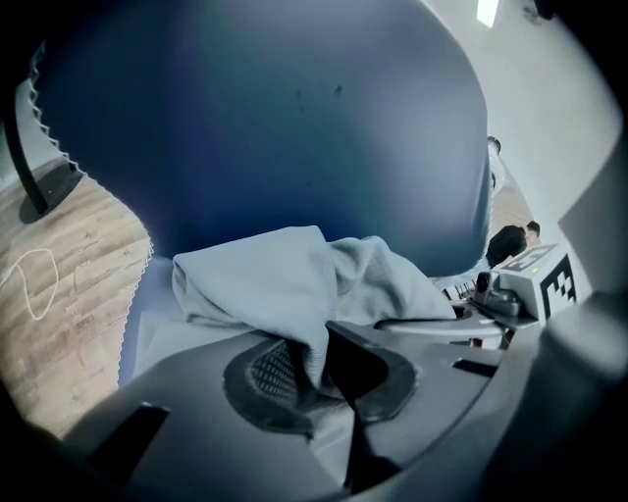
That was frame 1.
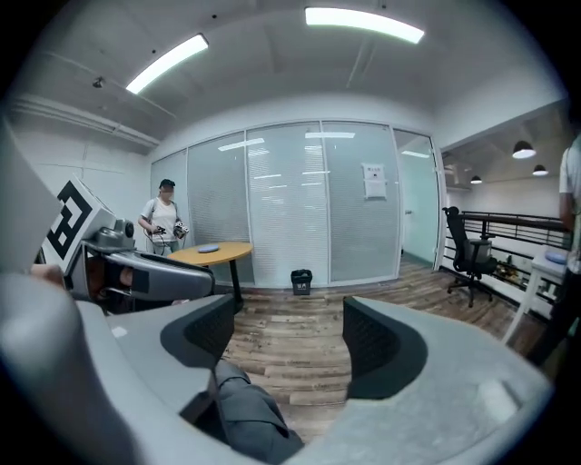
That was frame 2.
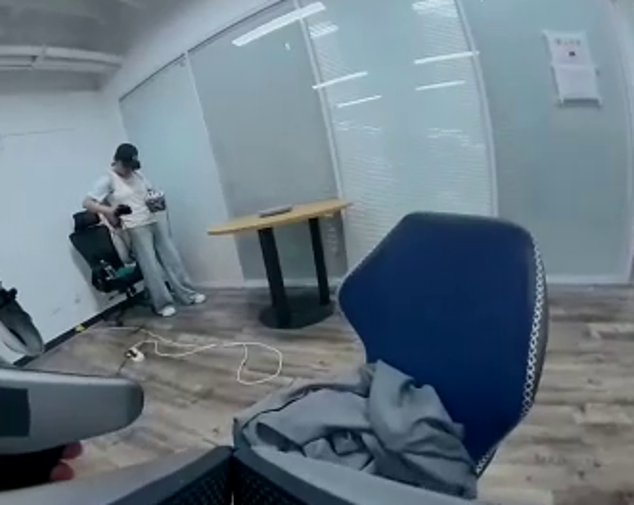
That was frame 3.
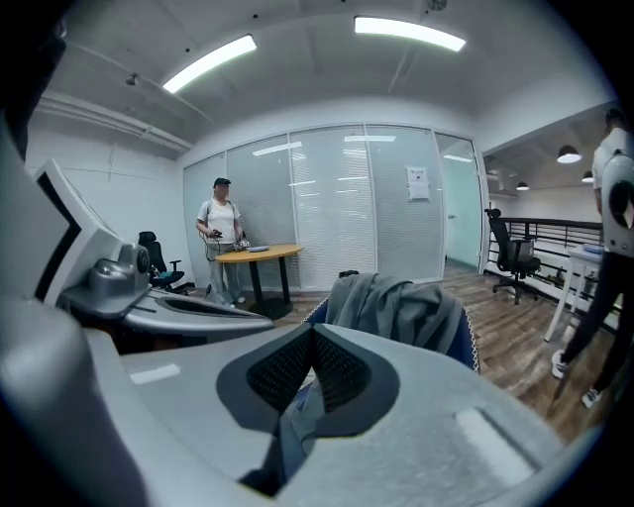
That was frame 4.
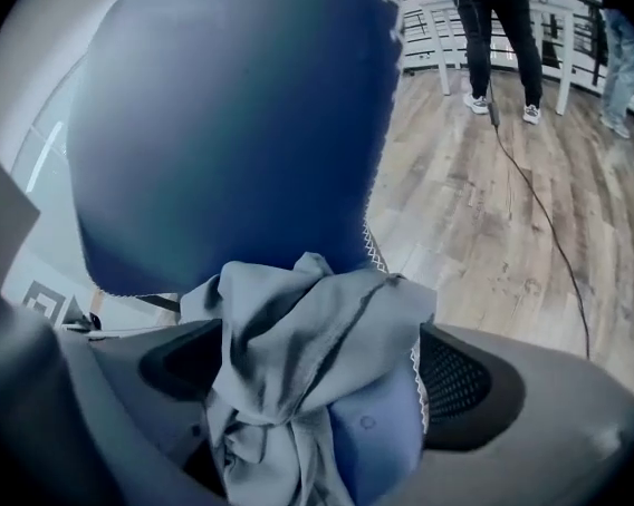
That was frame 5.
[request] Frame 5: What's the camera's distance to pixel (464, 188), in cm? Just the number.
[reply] 54.2
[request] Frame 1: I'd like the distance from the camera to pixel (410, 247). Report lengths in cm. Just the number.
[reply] 17.8
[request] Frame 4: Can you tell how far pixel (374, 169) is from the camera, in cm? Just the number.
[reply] 179.2
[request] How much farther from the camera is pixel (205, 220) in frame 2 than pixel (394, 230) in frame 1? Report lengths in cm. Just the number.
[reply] 177.3
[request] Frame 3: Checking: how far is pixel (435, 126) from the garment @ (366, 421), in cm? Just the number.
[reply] 204.7
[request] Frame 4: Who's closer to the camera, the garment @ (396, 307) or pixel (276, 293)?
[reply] garment @ (396, 307)
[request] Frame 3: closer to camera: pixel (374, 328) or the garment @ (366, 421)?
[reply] garment @ (366, 421)
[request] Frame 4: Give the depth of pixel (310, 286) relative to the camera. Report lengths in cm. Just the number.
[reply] 217.8
